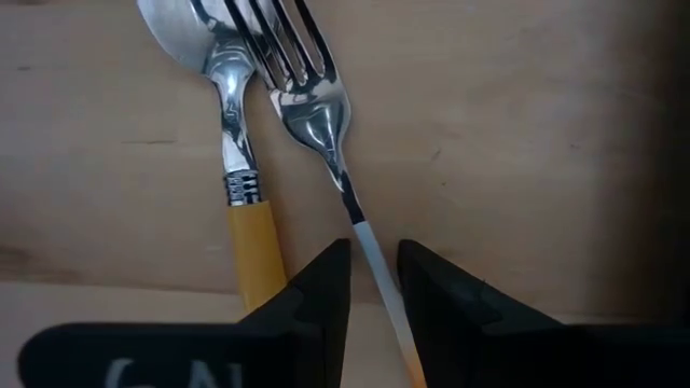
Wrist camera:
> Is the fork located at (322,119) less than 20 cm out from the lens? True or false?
True.
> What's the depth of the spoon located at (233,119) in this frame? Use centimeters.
About 9.8 cm.
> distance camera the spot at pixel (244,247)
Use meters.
About 0.099 m.
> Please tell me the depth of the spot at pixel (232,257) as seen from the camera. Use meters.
About 0.109 m.
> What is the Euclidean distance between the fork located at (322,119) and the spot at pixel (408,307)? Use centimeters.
About 5.7 cm.
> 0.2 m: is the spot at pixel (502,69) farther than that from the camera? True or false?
False.
